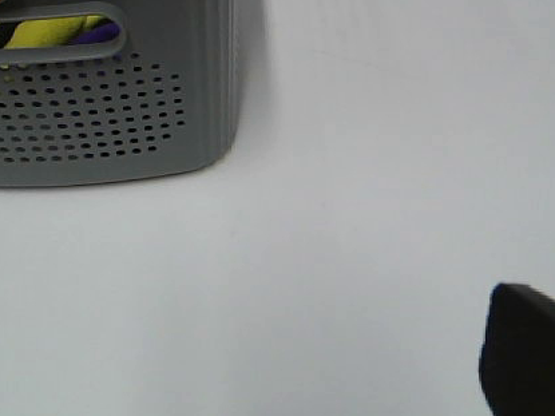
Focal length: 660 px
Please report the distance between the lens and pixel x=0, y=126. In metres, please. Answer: 0.372 m
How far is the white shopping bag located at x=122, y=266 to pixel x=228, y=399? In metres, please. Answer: no white shopping bag in view
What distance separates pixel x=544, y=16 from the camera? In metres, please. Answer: 0.533 m
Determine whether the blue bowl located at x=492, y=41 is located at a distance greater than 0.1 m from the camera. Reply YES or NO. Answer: not found
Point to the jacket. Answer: not found
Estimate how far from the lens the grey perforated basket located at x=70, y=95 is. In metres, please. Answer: 0.355 m
